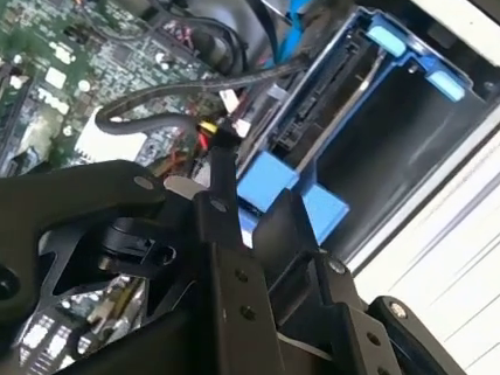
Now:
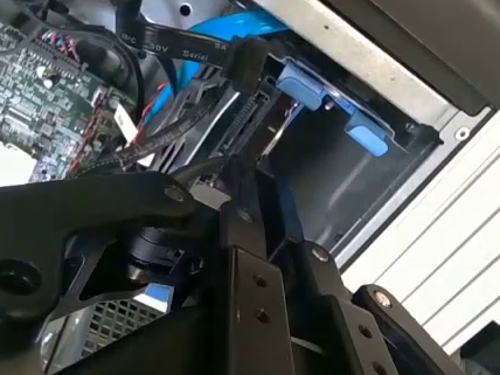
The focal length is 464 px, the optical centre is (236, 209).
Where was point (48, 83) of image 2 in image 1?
[165, 67]
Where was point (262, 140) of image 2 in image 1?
[349, 89]
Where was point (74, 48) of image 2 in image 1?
[189, 36]
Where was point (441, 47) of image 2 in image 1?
out of view
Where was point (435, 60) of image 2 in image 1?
out of view
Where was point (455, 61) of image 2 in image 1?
out of view
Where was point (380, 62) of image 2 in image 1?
[460, 7]
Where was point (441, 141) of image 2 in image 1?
out of view
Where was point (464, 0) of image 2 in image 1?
out of view
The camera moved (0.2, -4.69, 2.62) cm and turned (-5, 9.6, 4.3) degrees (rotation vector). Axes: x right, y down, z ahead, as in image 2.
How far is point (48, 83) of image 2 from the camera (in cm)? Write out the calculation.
Match in image 1: (165, 67)
Lens distortion: small
Corrected for the turn = (165, 67) rotated by (5, -9.6, -4.3) degrees = (66, 23)
Parallax in y = 23 - 83 = -60 px
Pixels from centre = 23 - 209 = -186 px
Depth = (focal length · move down - pixels from centre · move ahead) / parallax = (464 · (-4.69) - (-186) · 2.62) / (-60) = (-2176.16 - (-487.32)) / (-60) = -1688.84 / (-60) = 28.1 cm
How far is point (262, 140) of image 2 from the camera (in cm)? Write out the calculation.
Match in image 1: (349, 89)
Lens distortion: small
Corrected for the turn = (349, 89) rotated by (5, -9.6, -4.3) degrees = (260, 43)
Parallax in y = 43 - 140 = -97 px
Pixels from centre = 43 - 209 = -166 px
Depth = (focal length · move down - pixels from centre · move ahead) / parallax = (464 · (-4.69) - (-166) · 2.62) / (-97) = (-2176.16 - (-434.92)) / (-97) = -1741.24 / (-97) = 18.0 cm
